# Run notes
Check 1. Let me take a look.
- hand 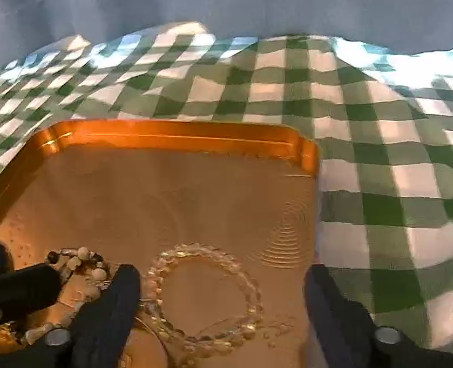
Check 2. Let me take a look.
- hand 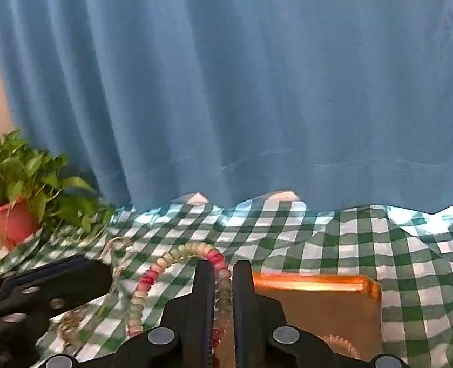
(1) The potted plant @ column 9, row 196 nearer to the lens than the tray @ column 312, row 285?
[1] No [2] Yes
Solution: 1
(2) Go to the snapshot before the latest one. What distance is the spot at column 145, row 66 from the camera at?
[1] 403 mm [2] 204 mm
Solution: 1
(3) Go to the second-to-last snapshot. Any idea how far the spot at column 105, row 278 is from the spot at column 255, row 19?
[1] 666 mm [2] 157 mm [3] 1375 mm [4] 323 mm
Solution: 4
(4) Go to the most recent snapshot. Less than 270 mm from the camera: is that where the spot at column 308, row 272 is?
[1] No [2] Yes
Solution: 1
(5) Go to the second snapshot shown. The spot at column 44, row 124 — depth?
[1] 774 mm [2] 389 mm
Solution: 1
